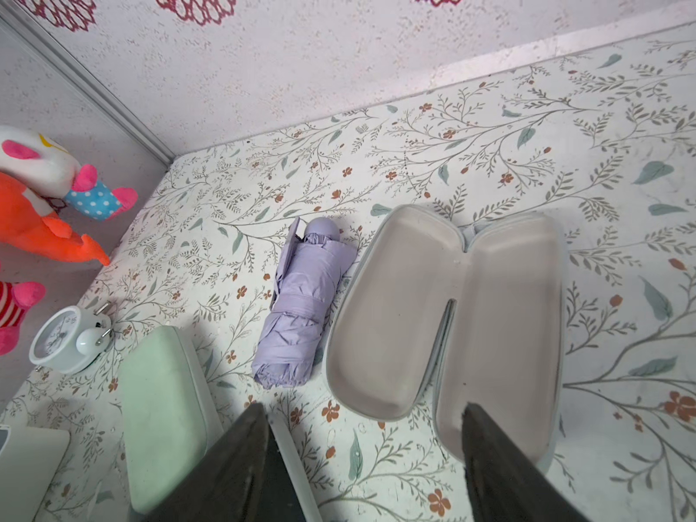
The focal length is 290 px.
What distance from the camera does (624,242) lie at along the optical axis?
0.23 meters

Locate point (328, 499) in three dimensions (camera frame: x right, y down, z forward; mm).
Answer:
(-15, 175, 234)

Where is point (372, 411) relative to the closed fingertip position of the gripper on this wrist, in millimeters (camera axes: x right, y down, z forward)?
(14, 63, 138)

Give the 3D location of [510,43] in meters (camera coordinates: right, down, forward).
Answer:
(0.235, -0.292, 0.401)

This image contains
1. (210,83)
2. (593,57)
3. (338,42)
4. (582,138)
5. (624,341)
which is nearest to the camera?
(624,341)

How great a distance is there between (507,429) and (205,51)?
676 mm

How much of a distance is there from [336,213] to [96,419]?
39.2cm

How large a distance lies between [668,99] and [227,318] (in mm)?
534

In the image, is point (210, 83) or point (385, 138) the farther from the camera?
point (210, 83)

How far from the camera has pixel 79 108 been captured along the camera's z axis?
0.65 metres

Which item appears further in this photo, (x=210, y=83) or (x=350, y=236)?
(x=210, y=83)

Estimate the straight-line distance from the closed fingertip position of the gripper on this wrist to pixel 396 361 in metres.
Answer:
0.16

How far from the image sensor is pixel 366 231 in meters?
0.36

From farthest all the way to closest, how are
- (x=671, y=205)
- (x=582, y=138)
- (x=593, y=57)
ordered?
(x=593, y=57) > (x=582, y=138) > (x=671, y=205)

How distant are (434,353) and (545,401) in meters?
0.08

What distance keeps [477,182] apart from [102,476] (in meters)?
0.52

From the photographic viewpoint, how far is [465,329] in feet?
0.81

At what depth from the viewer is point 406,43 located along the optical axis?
0.44 metres

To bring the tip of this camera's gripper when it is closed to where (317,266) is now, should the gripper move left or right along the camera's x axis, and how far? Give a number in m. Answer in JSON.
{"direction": "left", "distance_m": 0.037}

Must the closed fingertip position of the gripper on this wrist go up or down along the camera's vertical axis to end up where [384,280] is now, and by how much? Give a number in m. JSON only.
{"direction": "up", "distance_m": 0.032}

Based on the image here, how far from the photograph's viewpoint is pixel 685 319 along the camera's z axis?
18.9cm

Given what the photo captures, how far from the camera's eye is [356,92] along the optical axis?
51.8 cm

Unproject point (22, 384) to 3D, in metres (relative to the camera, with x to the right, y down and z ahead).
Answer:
(-0.526, 0.187, 0.506)

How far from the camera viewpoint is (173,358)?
33.0 centimetres

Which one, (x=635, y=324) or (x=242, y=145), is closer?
(x=635, y=324)

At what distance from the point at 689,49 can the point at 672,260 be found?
25.6cm

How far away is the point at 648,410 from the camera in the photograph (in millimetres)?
177
